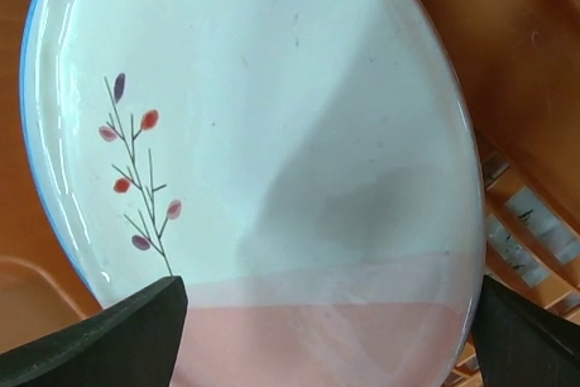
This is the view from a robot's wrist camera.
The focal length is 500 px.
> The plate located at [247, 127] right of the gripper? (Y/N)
N
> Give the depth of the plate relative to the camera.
Around 169 mm
